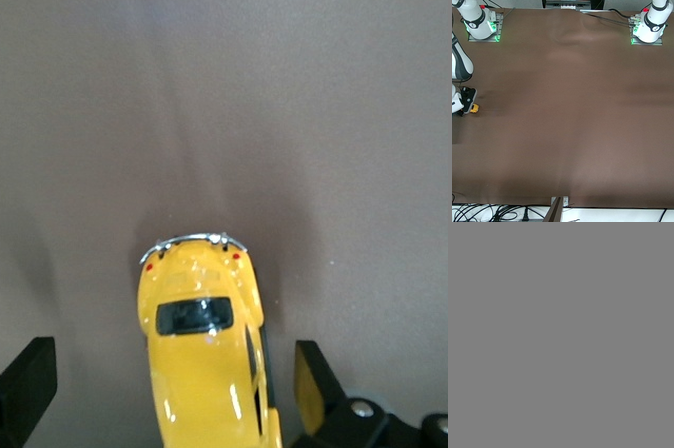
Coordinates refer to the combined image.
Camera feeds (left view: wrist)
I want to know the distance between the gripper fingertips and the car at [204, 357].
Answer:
around 3.0 centimeters
